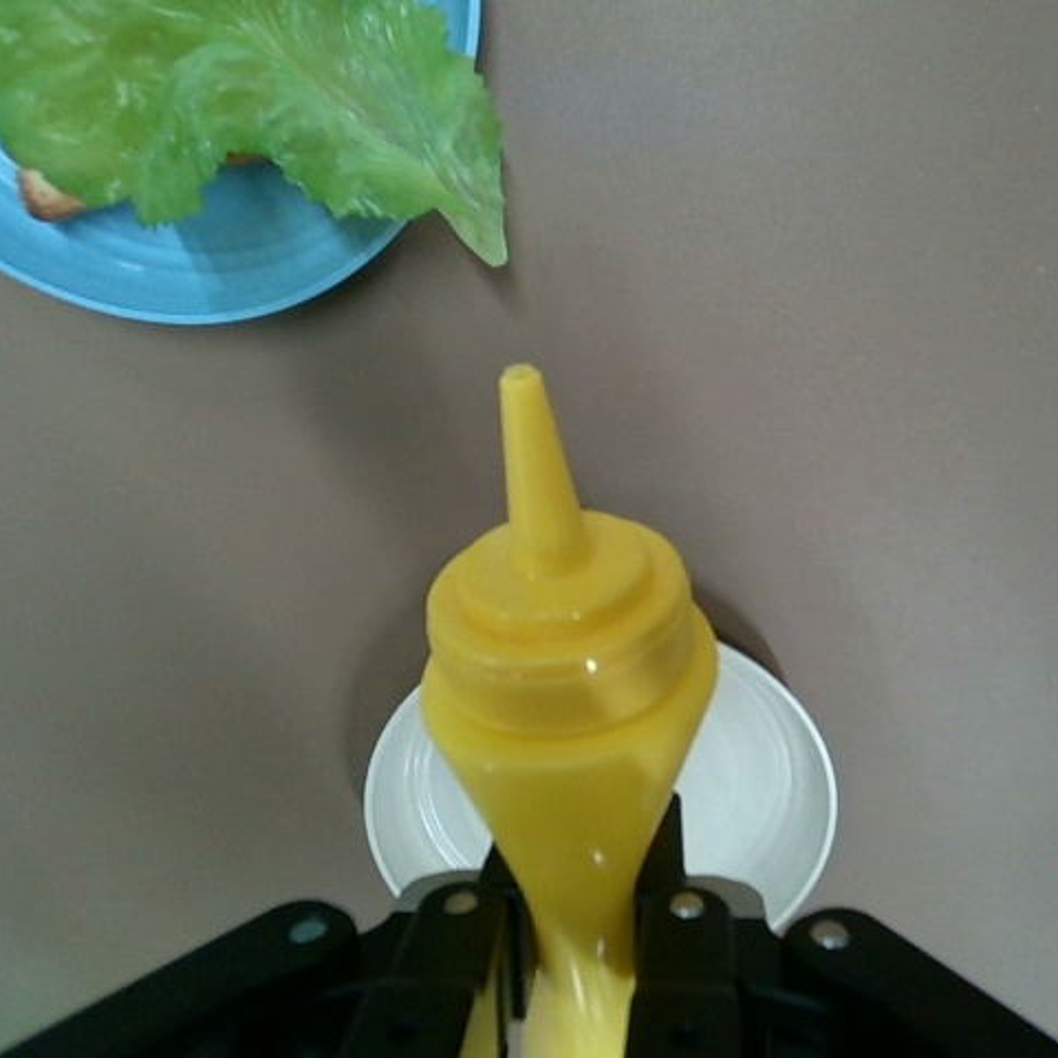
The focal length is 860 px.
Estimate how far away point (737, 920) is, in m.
0.117
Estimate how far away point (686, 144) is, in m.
0.286
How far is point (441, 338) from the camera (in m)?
0.309
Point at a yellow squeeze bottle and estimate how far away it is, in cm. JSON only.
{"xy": [574, 660], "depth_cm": 11.2}
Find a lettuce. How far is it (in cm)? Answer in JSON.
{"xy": [117, 98], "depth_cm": 24.9}
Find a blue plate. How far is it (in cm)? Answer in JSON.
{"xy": [261, 252], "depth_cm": 27.9}
